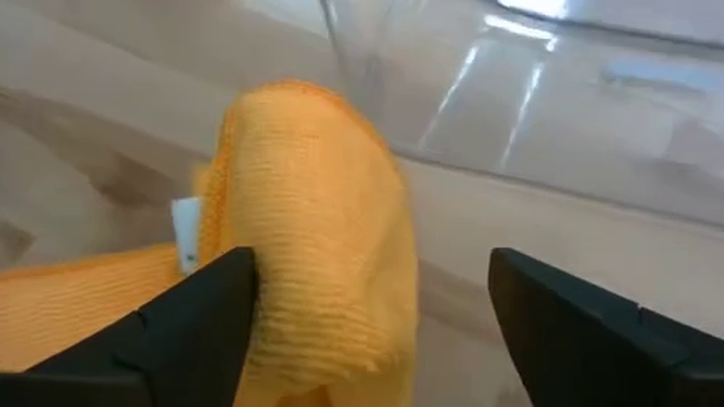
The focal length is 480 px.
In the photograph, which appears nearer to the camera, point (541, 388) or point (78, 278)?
point (541, 388)

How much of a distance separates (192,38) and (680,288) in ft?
0.704

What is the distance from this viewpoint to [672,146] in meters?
0.181

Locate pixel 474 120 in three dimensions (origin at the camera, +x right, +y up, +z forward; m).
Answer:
(0.044, 0.033, 0.190)

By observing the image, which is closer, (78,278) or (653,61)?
(78,278)

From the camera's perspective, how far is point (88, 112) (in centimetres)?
20.2

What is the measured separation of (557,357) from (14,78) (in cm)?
24.7

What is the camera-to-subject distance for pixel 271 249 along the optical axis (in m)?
0.110

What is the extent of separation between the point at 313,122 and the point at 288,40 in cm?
9.8

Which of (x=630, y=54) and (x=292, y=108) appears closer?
(x=292, y=108)

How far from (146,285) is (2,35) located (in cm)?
16.3

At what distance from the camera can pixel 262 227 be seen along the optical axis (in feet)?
0.371

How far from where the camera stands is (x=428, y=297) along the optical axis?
163 millimetres

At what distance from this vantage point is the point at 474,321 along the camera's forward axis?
15.9cm

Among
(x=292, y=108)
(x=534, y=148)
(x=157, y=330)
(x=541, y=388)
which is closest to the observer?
(x=157, y=330)

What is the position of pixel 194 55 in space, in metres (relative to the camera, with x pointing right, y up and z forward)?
(-0.075, 0.066, 0.212)

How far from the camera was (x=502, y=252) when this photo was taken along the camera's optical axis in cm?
10.3

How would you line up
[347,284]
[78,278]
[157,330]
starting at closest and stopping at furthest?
[157,330] → [347,284] → [78,278]

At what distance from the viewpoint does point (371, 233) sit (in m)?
0.125

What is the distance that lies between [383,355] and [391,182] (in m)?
0.054

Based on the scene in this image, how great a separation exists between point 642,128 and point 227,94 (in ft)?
0.539

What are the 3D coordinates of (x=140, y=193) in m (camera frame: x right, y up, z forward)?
(-0.086, 0.004, 0.185)

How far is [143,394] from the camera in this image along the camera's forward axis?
0.057m
